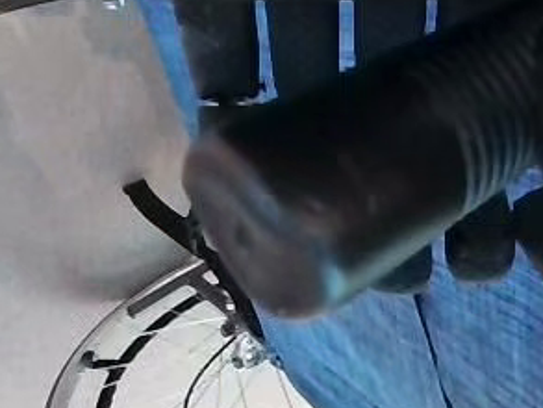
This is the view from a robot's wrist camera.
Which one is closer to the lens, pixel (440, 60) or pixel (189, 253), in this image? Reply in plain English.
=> Between pixel (440, 60) and pixel (189, 253), the one that comes first in depth is pixel (440, 60).
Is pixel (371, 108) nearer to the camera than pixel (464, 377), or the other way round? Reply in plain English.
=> Of pixel (371, 108) and pixel (464, 377), the one nearer the lens is pixel (371, 108).
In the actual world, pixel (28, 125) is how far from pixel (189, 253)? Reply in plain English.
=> A straight line from pixel (28, 125) to pixel (189, 253) would be 29 cm long.
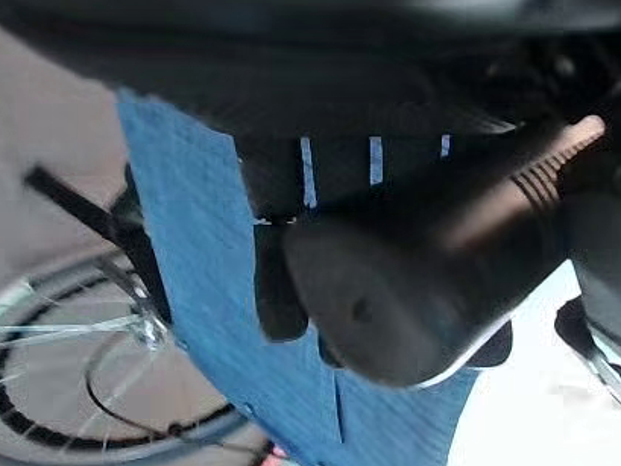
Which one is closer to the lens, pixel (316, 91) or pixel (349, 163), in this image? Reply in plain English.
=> Between pixel (316, 91) and pixel (349, 163), the one that comes first in depth is pixel (316, 91).
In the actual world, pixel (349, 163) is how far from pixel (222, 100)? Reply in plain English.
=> A straight line from pixel (349, 163) to pixel (222, 100) would be 6 cm long.
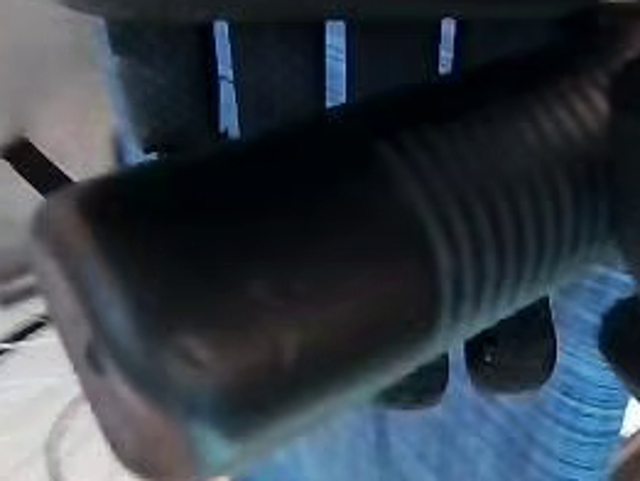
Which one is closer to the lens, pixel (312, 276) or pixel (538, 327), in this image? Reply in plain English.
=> Between pixel (312, 276) and pixel (538, 327), the one that comes first in depth is pixel (312, 276).
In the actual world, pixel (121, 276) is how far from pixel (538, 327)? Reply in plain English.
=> A straight line from pixel (121, 276) to pixel (538, 327) would be 8 cm long.
